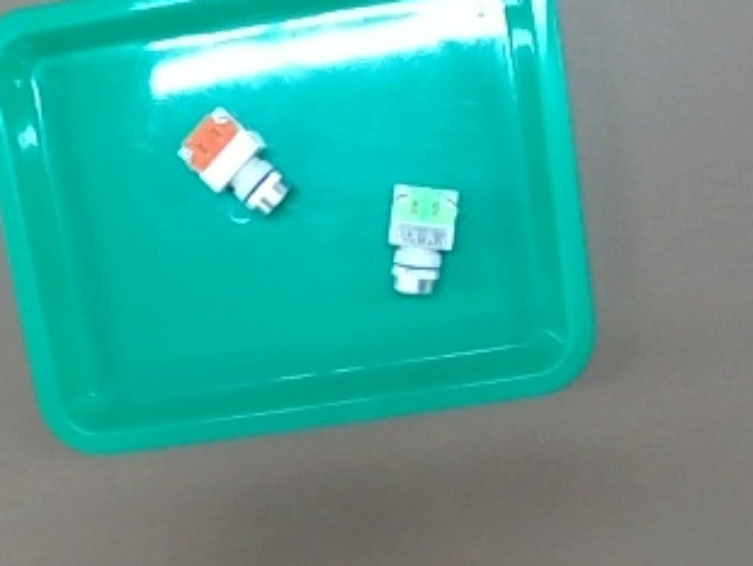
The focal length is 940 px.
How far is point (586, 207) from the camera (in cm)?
55.9
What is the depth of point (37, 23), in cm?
53.3
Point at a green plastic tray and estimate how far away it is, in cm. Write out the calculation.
Position in the image: (183, 314)
Endpoints: (7, 241), (573, 153)
Size in pixels = √((573 − 7)² + (241 − 153)²) = 573 px
Actual size ≈ 32.7 cm
Depth = focal length × actual size / size in pixels = 940 × 32.7 / 573 = 53.6 cm
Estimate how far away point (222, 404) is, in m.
0.567
